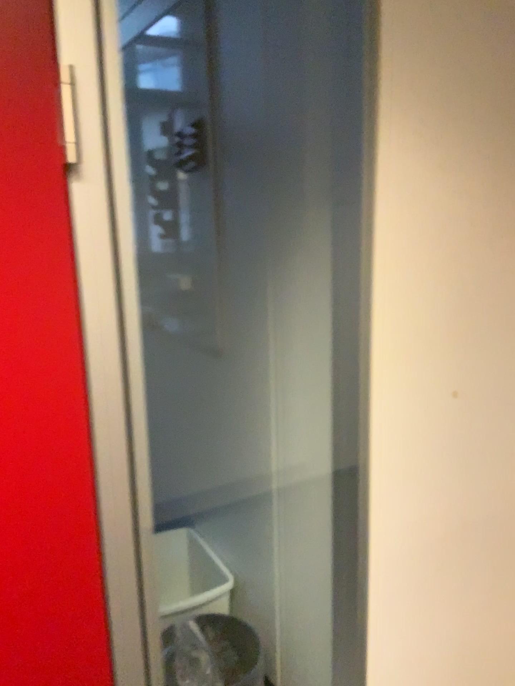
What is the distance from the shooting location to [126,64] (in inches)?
79.4

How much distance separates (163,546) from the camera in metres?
2.19

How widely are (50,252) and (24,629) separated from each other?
549 mm

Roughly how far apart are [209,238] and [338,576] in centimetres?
97

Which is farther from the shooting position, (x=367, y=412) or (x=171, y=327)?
(x=171, y=327)

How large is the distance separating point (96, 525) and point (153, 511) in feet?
5.13

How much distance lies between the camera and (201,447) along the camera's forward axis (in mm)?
1981

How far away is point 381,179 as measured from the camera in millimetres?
1040

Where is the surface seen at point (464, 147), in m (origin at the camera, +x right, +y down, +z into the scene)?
(0.41, -0.37, 1.14)

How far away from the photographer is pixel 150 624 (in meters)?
0.95

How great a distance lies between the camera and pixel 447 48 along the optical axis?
1.07 m

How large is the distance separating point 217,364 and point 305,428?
466mm

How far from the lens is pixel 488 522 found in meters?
1.37

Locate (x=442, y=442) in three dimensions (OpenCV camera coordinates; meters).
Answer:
(0.40, 0.23, 1.25)

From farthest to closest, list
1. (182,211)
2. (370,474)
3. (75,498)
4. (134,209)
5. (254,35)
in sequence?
1. (134,209)
2. (182,211)
3. (254,35)
4. (370,474)
5. (75,498)

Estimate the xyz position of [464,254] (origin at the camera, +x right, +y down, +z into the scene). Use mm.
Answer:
(424, -165, 1184)

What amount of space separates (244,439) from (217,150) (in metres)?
0.82

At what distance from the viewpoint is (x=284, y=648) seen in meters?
1.63

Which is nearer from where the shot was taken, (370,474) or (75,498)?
(75,498)

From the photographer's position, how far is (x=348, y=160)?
1044 millimetres

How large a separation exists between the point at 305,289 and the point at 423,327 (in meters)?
0.29

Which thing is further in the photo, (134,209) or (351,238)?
(134,209)

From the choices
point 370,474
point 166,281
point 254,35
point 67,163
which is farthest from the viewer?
point 166,281
